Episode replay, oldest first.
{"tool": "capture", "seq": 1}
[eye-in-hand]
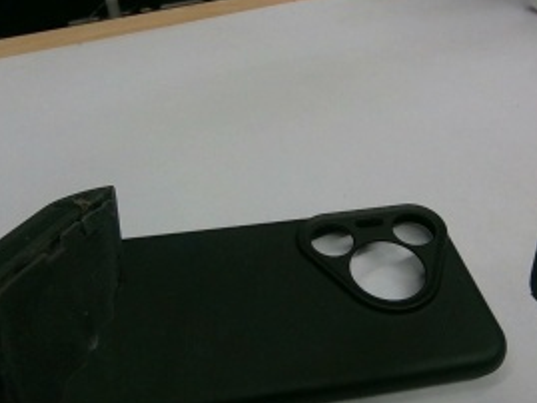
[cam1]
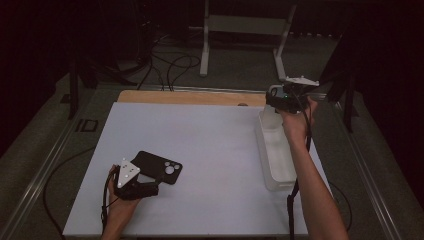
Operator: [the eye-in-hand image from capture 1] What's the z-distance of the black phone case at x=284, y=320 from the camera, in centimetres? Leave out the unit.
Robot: 15.5
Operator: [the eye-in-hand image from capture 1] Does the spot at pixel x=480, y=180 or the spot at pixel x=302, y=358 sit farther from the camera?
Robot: spot at pixel x=480, y=180
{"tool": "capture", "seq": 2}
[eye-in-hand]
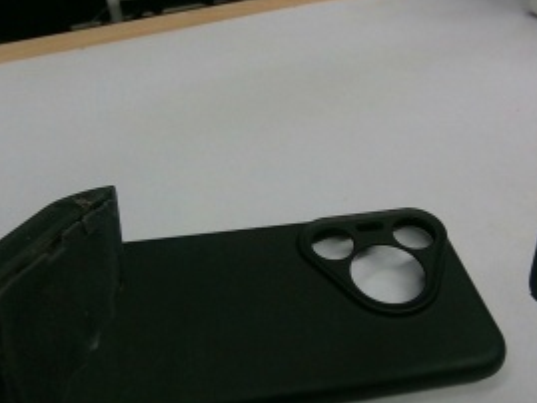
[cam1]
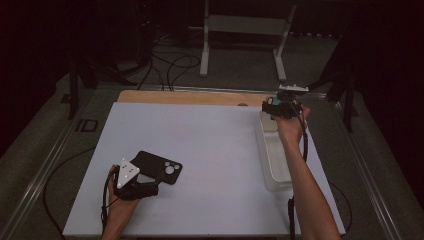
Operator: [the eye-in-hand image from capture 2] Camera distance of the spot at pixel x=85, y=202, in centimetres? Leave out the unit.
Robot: 8.3
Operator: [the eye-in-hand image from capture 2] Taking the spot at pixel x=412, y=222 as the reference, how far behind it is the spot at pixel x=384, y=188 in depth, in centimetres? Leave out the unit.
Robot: 3.2
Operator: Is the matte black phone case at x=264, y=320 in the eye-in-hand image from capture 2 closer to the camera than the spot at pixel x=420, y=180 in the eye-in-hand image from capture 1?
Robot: Yes.
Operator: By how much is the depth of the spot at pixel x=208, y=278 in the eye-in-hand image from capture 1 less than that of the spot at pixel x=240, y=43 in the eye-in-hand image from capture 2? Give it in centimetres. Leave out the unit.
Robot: 19.0
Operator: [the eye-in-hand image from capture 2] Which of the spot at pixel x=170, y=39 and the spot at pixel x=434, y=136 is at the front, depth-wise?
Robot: spot at pixel x=434, y=136
